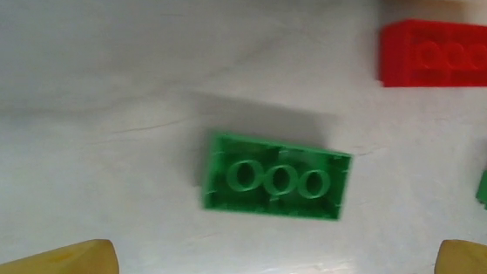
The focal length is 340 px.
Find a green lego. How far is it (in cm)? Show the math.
Pixel: (254, 175)
Opposite edges: (206, 168), (342, 192)
Apparent size = sqrt((342 - 206)**2 + (192 - 168)**2) = 138 px
Actual size ~ 6.3 cm
Depth = focal length * actual size / apparent size = 340 * 6.3 / 138 = 15.5 cm
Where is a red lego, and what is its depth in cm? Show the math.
Pixel: (422, 53)
Opposite edges: (442, 22), (442, 86)
Apparent size = 86 - 22 = 64 px
Actual size ~ 3.1 cm
Depth = focal length * actual size / apparent size = 340 * 3.1 / 64 = 16.5 cm
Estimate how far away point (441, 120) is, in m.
0.20
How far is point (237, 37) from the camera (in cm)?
15.7
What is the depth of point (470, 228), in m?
0.21
